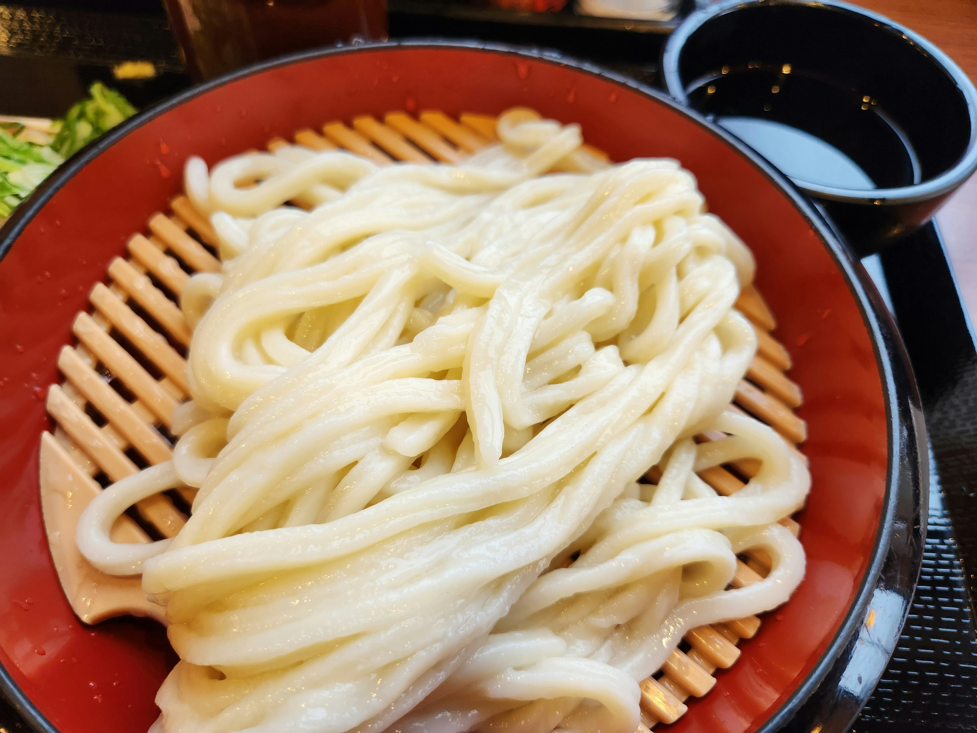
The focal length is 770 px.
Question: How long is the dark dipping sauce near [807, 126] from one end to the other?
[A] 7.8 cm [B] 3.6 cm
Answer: [A] 7.8 cm

